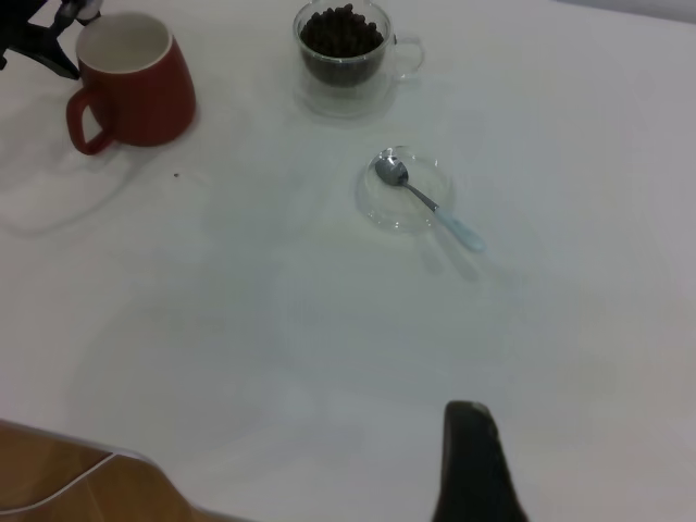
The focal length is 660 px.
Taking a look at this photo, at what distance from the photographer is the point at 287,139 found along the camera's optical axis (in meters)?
0.611

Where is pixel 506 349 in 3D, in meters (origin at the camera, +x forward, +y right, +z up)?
(0.502, 0.124, -0.062)

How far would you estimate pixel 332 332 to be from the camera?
50.9cm

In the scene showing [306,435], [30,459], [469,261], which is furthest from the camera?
[30,459]

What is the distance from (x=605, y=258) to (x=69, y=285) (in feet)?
1.417

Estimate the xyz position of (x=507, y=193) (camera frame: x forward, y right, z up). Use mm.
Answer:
(579, 144, 65)

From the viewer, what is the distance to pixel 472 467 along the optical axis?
9.9cm

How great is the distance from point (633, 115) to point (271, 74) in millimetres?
348

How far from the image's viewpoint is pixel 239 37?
0.683m

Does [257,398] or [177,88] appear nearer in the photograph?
[257,398]

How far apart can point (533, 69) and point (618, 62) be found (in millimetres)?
86

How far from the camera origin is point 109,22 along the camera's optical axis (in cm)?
56.4

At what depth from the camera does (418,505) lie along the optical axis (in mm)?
443

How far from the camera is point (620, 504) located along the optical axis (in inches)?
17.47

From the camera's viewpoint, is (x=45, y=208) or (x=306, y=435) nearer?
(x=306, y=435)

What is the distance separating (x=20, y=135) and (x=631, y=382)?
0.559 metres

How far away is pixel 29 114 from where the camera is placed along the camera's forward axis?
62.3 centimetres

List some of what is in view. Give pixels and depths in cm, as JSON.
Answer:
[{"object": "red cup", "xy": [129, 82], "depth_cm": 53.2}]
